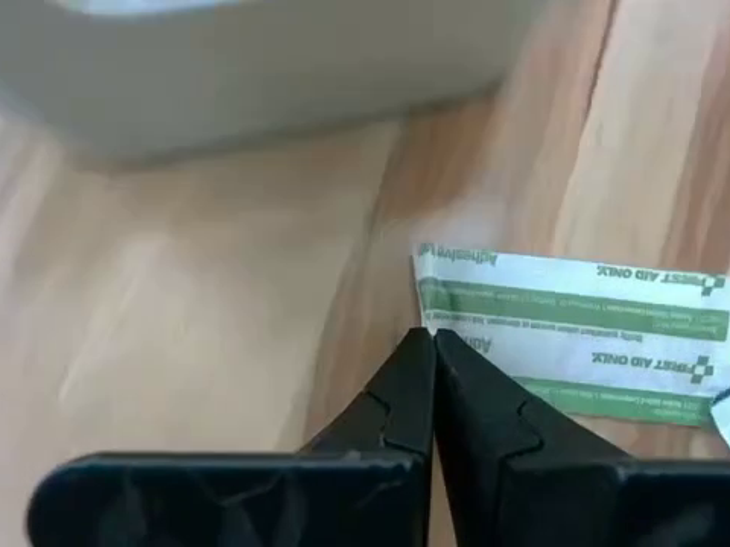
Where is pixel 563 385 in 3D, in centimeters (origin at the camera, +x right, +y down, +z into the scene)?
(4.8, 2.7, 11.7)

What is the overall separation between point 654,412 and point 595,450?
7.0cm

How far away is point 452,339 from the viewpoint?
0.330ft

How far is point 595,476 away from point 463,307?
82 millimetres

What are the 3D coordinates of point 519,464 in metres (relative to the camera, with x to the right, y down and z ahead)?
(0.018, 0.022, 0.056)

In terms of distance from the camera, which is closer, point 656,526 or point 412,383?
point 656,526

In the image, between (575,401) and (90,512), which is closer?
(90,512)

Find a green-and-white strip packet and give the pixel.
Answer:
(584,335)

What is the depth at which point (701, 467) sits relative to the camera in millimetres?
34

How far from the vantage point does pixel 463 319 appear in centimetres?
12.1

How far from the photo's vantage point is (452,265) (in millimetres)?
124

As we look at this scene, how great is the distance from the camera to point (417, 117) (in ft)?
0.435

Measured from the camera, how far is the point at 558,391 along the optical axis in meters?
0.117

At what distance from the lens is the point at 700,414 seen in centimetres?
11.3

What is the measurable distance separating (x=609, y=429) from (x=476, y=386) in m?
0.058

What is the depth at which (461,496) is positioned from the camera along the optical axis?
0.257ft

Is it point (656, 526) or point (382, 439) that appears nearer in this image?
point (656, 526)

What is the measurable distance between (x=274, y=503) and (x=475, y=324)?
9.3cm
